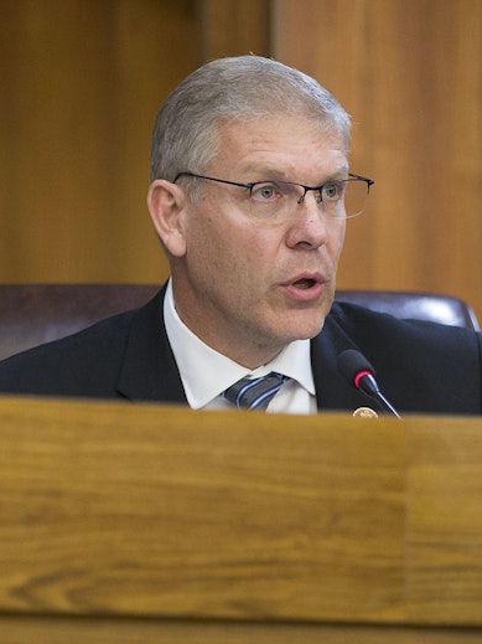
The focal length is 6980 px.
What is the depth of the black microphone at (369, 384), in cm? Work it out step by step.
Edge pixels: (348, 349), (394, 416)
Actual size across the line of sight ≈ 6.2 cm
Size in pixels = √((394 - 348)² + (416 - 349)²) = 81 px
Distance from the camera = focal length · actual size / size in pixels = 6980 · 6.2 / 81 = 534.3 cm
